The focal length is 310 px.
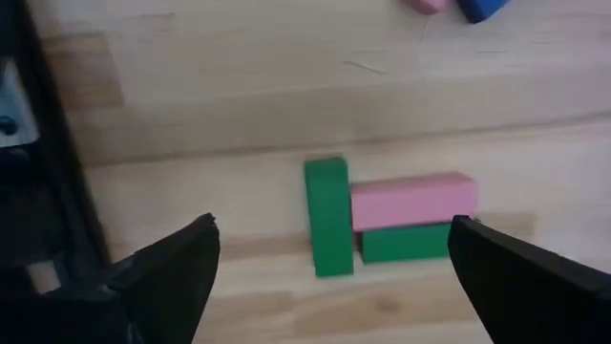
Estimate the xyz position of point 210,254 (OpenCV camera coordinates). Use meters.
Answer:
(-0.030, 0.024, 0.094)

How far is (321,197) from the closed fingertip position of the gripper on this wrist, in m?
0.069

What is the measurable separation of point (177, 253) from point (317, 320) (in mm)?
174

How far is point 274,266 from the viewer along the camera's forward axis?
0.207m

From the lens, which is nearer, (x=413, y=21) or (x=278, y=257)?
(x=413, y=21)

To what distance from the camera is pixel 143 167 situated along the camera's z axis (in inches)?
7.15

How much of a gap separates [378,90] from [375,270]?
0.391 feet

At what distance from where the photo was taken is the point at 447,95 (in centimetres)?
17.6

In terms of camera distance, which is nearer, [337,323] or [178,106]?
[178,106]

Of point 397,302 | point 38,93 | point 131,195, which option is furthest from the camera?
point 397,302

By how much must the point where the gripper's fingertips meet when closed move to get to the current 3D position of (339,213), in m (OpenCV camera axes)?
(0.008, 0.004, 0.072)

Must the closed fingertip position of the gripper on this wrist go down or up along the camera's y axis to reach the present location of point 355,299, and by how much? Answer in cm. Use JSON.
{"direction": "down", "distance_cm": 6.9}

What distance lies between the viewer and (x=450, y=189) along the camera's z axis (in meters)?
0.179

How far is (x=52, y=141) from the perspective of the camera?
0.160 m

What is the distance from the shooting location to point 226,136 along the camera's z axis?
17.8 cm

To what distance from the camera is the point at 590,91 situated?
17.9 centimetres

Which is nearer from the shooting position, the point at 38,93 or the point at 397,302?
the point at 38,93

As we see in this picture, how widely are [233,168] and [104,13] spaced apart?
0.336 ft

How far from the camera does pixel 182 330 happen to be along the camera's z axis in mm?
80

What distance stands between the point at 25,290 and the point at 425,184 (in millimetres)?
258

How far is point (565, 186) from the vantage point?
0.649 ft

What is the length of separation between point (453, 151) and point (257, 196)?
123mm

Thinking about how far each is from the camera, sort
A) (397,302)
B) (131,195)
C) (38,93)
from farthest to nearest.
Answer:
1. (397,302)
2. (131,195)
3. (38,93)

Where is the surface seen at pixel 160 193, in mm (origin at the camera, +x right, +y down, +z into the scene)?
(-89, 11, 187)

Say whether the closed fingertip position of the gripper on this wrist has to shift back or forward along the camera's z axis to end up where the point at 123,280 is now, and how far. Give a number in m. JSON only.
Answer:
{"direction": "back", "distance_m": 0.047}

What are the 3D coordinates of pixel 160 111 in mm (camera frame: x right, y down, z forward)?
(-82, -36, 172)

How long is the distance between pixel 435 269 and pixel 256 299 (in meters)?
0.126
